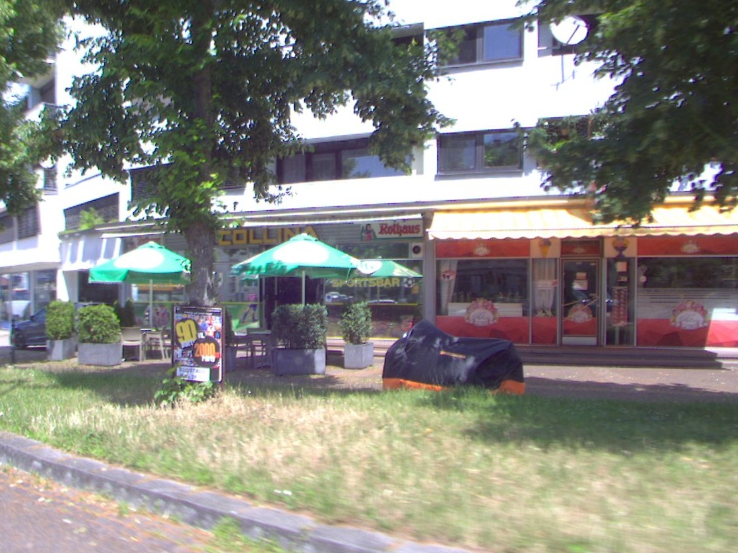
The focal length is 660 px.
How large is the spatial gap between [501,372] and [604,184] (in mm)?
3878

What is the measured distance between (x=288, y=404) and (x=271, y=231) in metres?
11.6

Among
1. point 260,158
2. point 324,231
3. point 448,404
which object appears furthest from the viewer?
point 324,231

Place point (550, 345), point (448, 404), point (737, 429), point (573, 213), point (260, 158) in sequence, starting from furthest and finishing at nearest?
point (550, 345) → point (573, 213) → point (260, 158) → point (448, 404) → point (737, 429)

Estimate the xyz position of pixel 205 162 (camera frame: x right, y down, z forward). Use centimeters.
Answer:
(-187, -126, 739)

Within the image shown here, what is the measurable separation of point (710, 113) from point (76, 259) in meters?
23.2

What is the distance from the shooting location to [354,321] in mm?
14206

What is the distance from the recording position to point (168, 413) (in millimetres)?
7151

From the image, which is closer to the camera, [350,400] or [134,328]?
[350,400]

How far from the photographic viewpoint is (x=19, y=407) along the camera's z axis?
22.3 feet

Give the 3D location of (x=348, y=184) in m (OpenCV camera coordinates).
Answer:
(-0.60, -2.40, 18.05)

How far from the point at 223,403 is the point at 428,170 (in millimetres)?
11249

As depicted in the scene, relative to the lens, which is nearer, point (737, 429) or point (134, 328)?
point (737, 429)

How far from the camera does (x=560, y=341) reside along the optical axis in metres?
17.0

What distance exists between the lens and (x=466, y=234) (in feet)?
47.9

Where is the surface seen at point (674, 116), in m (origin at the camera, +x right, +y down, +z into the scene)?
(2.59, -1.32, 6.15)

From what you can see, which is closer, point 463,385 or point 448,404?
point 448,404

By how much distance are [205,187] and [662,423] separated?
215 inches

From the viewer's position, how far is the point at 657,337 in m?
16.5

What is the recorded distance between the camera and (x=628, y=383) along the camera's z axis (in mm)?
12500

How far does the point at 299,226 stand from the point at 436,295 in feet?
13.1

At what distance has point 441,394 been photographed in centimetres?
873

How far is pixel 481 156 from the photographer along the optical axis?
683 inches
